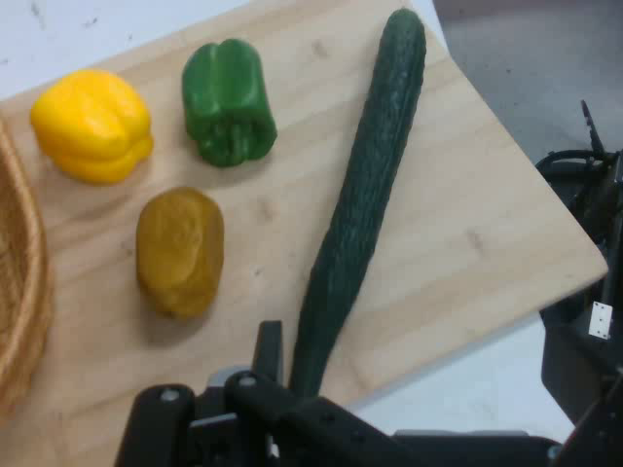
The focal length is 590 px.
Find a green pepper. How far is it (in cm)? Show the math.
Pixel: (230, 122)
Endpoints: (211, 44), (239, 163)
Apparent size = sqrt((239 - 211)**2 + (163 - 44)**2) = 122 px
Actual size ~ 8.9 cm
Distance from the camera = focal length * actual size / apparent size = 590 * 8.9 / 122 = 43.0 cm
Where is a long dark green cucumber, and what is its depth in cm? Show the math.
Pixel: (338, 271)
Endpoints: (339, 198), (383, 211)
Apparent size = sqrt((383 - 339)**2 + (211 - 198)**2) = 46 px
Actual size ~ 3.2 cm
Distance from the camera = focal length * actual size / apparent size = 590 * 3.2 / 46 = 41.0 cm
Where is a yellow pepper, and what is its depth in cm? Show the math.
Pixel: (90, 121)
Endpoints: (55, 162), (133, 89)
Apparent size = sqrt((133 - 55)**2 + (162 - 89)**2) = 107 px
Actual size ~ 7.6 cm
Distance from the camera = focal length * actual size / apparent size = 590 * 7.6 / 107 = 41.9 cm
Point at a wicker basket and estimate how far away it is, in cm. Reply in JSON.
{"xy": [22, 240], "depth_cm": 40.0}
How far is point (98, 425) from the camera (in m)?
0.378
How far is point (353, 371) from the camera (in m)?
0.382
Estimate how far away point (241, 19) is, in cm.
52.2
